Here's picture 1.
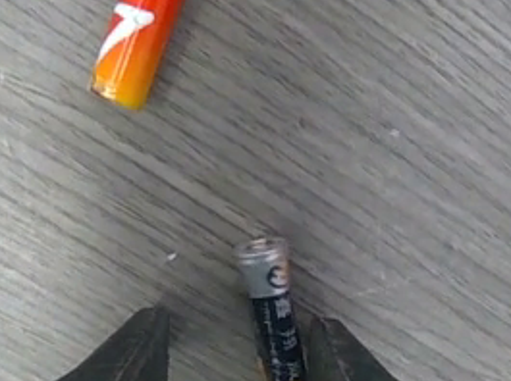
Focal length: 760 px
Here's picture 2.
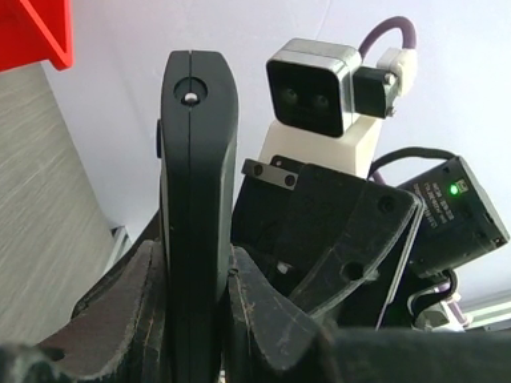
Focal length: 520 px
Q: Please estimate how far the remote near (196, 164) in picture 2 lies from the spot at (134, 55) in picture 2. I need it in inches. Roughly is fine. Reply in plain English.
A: The remote near (196, 164) in picture 2 and the spot at (134, 55) in picture 2 are 25 in apart.
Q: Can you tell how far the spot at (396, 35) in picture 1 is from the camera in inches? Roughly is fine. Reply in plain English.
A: The spot at (396, 35) in picture 1 sits 6 in from the camera.
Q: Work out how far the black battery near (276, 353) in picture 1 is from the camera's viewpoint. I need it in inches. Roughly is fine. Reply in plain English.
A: Seen from the camera, the black battery near (276, 353) in picture 1 lies at a depth of 6 in.
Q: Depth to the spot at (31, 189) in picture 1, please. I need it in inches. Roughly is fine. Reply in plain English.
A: Along the camera's viewing axis, the spot at (31, 189) in picture 1 is 6 in out.
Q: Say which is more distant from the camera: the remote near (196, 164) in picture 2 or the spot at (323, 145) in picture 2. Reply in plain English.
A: For the remote near (196, 164) in picture 2 versus the spot at (323, 145) in picture 2, the deeper object is the spot at (323, 145) in picture 2.
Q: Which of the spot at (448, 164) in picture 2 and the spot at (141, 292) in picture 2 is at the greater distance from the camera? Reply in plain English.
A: Between the spot at (448, 164) in picture 2 and the spot at (141, 292) in picture 2, the greater distance from the camera belongs to the spot at (448, 164) in picture 2.
